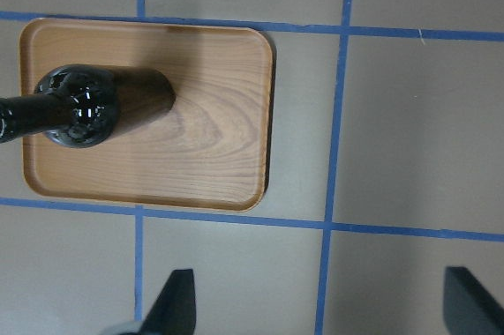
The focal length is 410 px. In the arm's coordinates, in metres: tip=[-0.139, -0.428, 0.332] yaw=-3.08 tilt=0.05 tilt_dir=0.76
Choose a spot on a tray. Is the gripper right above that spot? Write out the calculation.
Tray: at (221, 148)
Where the gripper would land: (306, 140)
Offset right in the picture ≈ -0.103 m
Offset up in the picture ≈ -0.010 m
Picture right, in the arm's axes = (cos(yaw), sin(yaw)) = (cos(-3.08), sin(-3.08)) = (-0.998, -0.062)
Picture up, in the arm's axes = (-sin(yaw), cos(yaw)) = (0.062, -0.998)
Move = offset right × picture right + offset up × picture up = -0.103 × (-0.998, -0.062) + (-0.010) × (0.062, -0.998) = (0.102, 0.016) m
Target = tip + move = (-0.139, -0.428) + (0.102, 0.016) = (-0.037, -0.412) m
Distance to move = √(0.102² + 0.016²) = 0.103 m
Lined up (within 0.02 m)? 0.103 ≥ 0.02, so no
